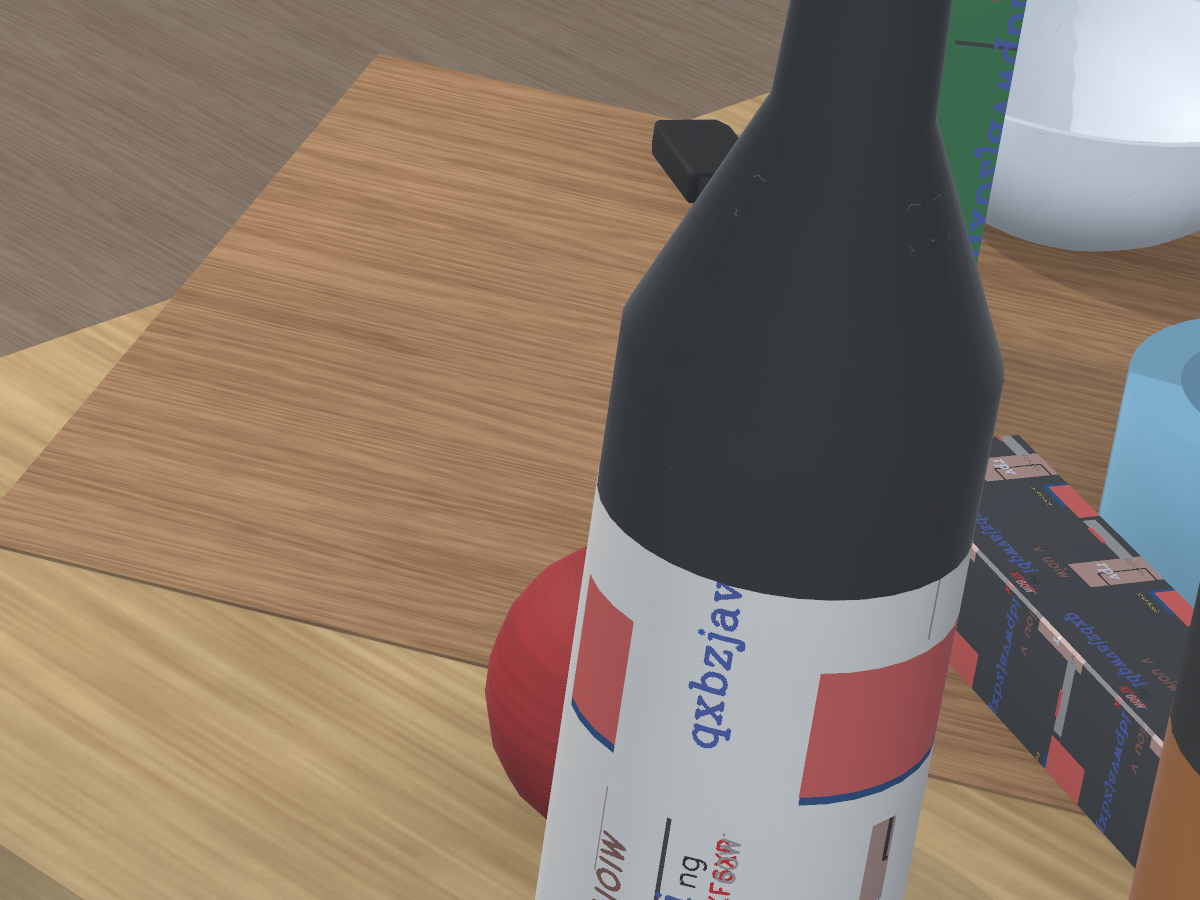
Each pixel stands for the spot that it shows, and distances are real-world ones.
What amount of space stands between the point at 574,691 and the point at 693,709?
3.7cm

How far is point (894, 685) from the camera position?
871mm

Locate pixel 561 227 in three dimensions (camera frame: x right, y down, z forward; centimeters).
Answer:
(-1.2, -6.7, 134.4)

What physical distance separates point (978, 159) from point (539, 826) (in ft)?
0.833

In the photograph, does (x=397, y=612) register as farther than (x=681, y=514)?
Yes

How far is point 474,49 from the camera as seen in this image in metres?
3.357

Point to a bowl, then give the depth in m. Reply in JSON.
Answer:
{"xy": [1107, 94], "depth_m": 1.442}

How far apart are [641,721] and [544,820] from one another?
7.07 inches

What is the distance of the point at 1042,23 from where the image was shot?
1443 mm

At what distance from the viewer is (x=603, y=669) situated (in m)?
0.881

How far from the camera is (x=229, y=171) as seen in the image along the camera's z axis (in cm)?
310.5

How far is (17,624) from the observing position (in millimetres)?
1098

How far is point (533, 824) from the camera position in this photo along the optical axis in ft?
3.440

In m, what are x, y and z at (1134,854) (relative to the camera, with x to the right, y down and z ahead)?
(0.128, 0.097, 1.062)

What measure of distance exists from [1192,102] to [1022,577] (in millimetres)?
362

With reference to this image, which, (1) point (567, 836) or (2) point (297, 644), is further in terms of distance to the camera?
(2) point (297, 644)

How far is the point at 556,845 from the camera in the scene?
35.81 inches

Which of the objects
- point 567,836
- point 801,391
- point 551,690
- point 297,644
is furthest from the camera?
point 297,644
